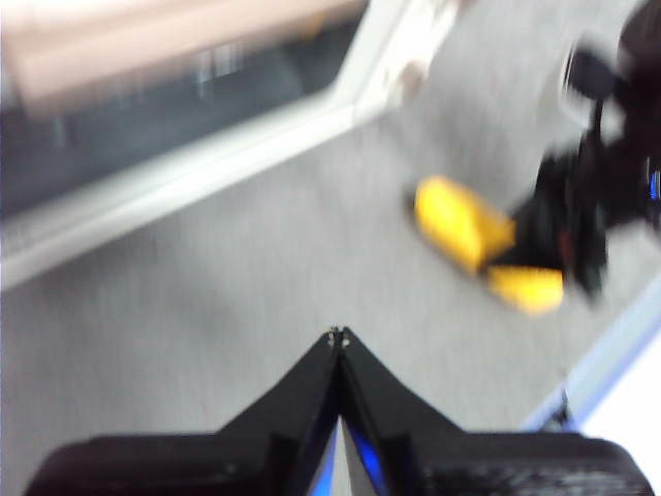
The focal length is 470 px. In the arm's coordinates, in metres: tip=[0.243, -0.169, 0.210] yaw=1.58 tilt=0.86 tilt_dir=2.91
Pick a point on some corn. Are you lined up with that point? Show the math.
Corn: at (454, 222)
Spot straight below the gripper: (256, 434)
Gap right in the image ≈ 0.142 m
Gap up in the image ≈ 0.158 m
Image right, in the arm's axes = (cos(yaw), sin(yaw)) = (cos(1.58), sin(1.58)) = (-0.009, 1.000)
Image up, in the arm's axes = (-sin(yaw), cos(yaw)) = (-1.000, -0.009)
Move = gap right × image right + gap up × image up = 0.142 × (-0.009, 1.000) + 0.158 × (-1.000, -0.009) = (-0.159, 0.141) m
Target = tip + move = (0.243, -0.169) + (-0.159, 0.141) = (0.084, -0.028) m
Length of the move = √((-0.159)² + 0.141²) = 0.213 m
Lined up (within 0.02 m)? 0.213 ≥ 0.02, so no
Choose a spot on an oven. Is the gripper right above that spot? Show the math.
Oven: at (155, 177)
Spot straight below the gripper: (256, 434)
Gap right in the image ≈ -0.077 m
Gap up in the image ≈ 0.135 m
Image right, in the arm's axes = (cos(yaw), sin(yaw)) = (cos(1.58), sin(1.58)) = (-0.009, 1.000)
Image up, in the arm's axes = (-sin(yaw), cos(yaw)) = (-1.000, -0.009)
Move = gap right × image right + gap up × image up = -0.077 × (-0.009, 1.000) + 0.135 × (-1.000, -0.009) = (-0.134, -0.078) m
Target = tip + move = (0.243, -0.169) + (-0.134, -0.078) = (0.109, -0.247) m
Length of the move = √((-0.134)² + (-0.078)²) = 0.155 m
Lined up (within 0.02 m)? 0.155 ≥ 0.02, so no
